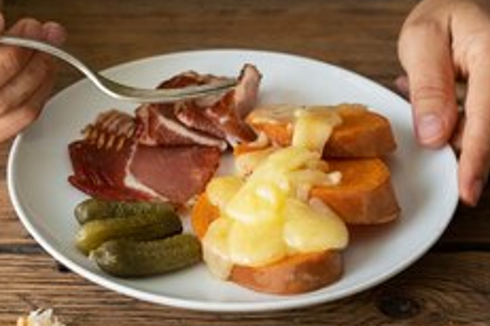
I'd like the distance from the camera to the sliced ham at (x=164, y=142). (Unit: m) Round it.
The sliced ham at (x=164, y=142) sits about 1.20 metres away.

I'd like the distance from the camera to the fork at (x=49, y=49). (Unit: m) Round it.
The fork at (x=49, y=49) sits about 1.24 metres away.

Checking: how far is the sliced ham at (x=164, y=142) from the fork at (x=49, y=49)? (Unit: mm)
Around 87 millimetres.

